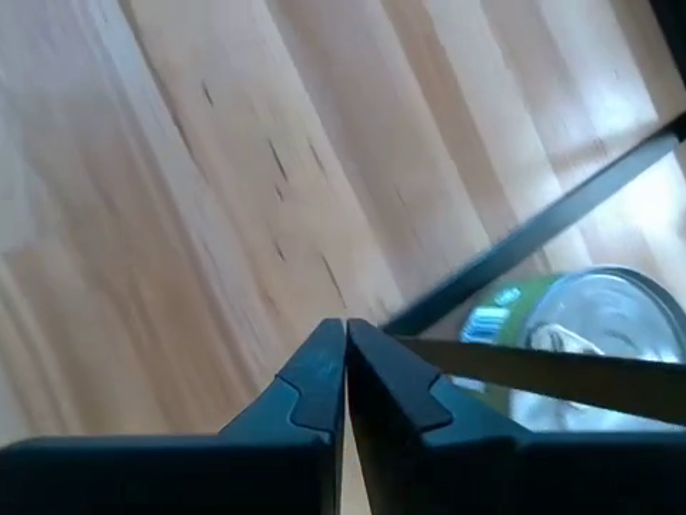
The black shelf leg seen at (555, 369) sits 9.5 cm from the camera.
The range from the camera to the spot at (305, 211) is 15.7 cm.
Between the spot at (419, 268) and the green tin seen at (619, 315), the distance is 6.6 cm.
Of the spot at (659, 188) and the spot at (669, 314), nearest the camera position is the spot at (669, 314).
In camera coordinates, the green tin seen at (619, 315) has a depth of 16.0 cm.
